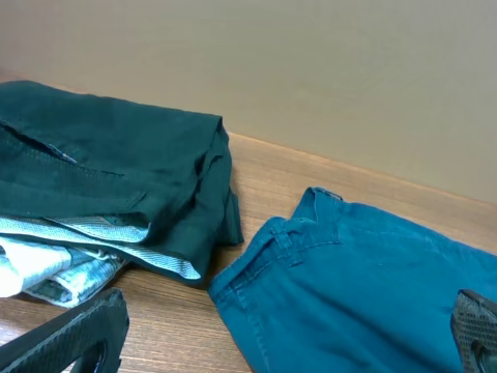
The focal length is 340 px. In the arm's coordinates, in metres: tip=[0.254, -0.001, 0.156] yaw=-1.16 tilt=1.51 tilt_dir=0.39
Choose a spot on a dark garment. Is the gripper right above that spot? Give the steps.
Dark garment: at (341, 315)
Going straight down, the gripper lands: below the image
Error right in the image ≈ 0.100 m
Error up in the image ≈ 0.149 m
Image right, in the arm's axes = (cos(yaw), sin(yaw)) = (cos(-1.16), sin(-1.16)) = (0.399, -0.917)
Image up, in the arm's axes = (-sin(yaw), cos(yaw)) = (0.917, 0.399)
Move = error right · image right + error up · image up = 0.100 · (0.399, -0.917) + 0.149 · (0.917, 0.399) = (0.177, -0.032) m
Goal = tip + move = (0.254, -0.001) + (0.177, -0.032) = (0.431, -0.033) m
Distance to move = √(0.177² + (-0.032)²) = 0.180 m
Lined up (within 0.02 m)? 0.180 ≥ 0.02, so no
